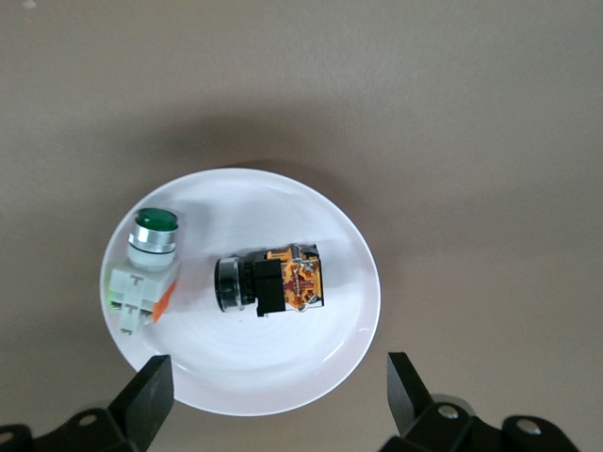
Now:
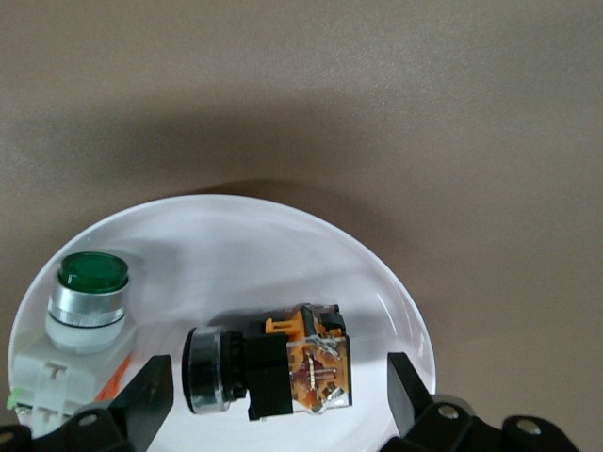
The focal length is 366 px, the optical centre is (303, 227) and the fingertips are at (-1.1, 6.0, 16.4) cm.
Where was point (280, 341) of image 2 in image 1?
[276, 263]
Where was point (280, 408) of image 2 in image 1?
[277, 307]
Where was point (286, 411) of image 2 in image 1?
[281, 309]
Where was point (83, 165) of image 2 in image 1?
[146, 151]
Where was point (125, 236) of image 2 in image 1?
[174, 198]
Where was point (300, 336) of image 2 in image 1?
[289, 260]
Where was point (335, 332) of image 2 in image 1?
[312, 258]
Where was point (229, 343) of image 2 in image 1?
[243, 267]
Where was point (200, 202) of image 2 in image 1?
[224, 174]
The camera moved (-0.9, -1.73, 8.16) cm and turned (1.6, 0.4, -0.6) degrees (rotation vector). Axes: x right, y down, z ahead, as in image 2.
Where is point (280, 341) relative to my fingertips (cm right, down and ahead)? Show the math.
Match in image 1: (276, 263)
Lens distortion: small
Corrected for the turn = (276, 263) rotated by (-1.6, -0.4, 0.6) degrees = (273, 273)
Disparity in y = 273 - 341 = -68 px
Pixels from centre = 273 - 227 = 46 px
Depth = (focal length * move down - pixels from centre * move ahead) / disparity = (366 * (-1.73) - 46 * 8.16) / (-68) = (-633.18 - 375.36) / (-68) = -1008.54 / (-68) = 14.8 cm
Right of the camera = (x - centre x) * depth / focal length = (280 - 303) * 14.8 / 366 = -0.9 cm
Down from the camera = (y - centre y) * depth / focal length = (341 - 227) * 14.8 / 366 = 4.6 cm
Offset = (right, down, depth) - fingertips = (-0.9, 4.6, 14.8) - (-1.1, 6.0, 16.4) = (0.2, -1.4, -1.6) cm
Would the fingertips close on that exact spot? maybe
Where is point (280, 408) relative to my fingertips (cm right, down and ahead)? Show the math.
Match in image 1: (277, 307)
Lens distortion: small
Corrected for the turn = (277, 307) rotated by (-1.6, -0.4, 0.6) degrees = (273, 318)
Disparity in y = 318 - 408 = -90 px
Pixels from centre = 318 - 227 = 91 px
Depth = (focal length * move down - pixels from centre * move ahead) / disparity = (366 * (-1.73) - 91 * 8.16) / (-90) = (-633.18 - 742.56) / (-90) = -1375.74 / (-90) = 15.3 cm
Right of the camera = (x - centre x) * depth / focal length = (280 - 303) * 15.3 / 366 = -1.0 cm
Down from the camera = (y - centre y) * depth / focal length = (408 - 227) * 15.3 / 366 = 7.6 cm
Offset = (right, down, depth) - fingertips = (-1.0, 7.6, 15.3) - (-1.1, 6.0, 16.4) = (0.1, 1.6, -1.1) cm
Would the fingertips close on that exact spot? maybe
